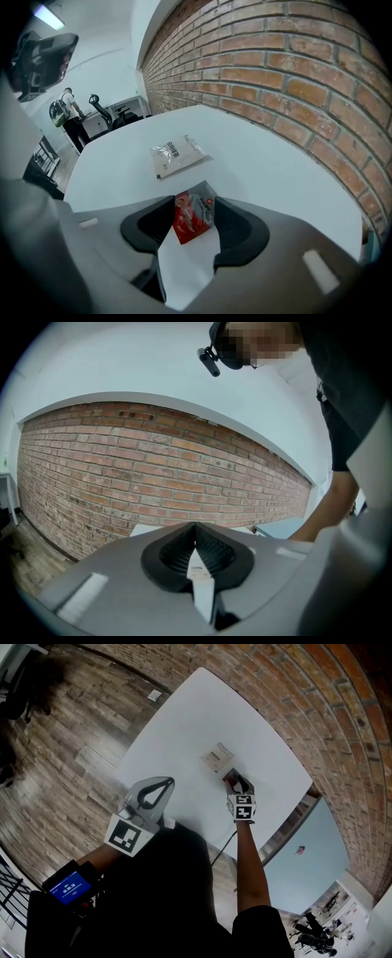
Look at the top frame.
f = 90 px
How far is the white packet at [176, 155] from me, looking through this camera? I need it in metres. -> 0.172 m, roughly.
Give the 3D distance separating the white packet at [176, 155] and pixel [262, 131]. I need it in metres. -> 0.267 m
I want to know how far pixel [193, 111] is from the camera. I need it in metres. -> I'd estimate 0.379 m.
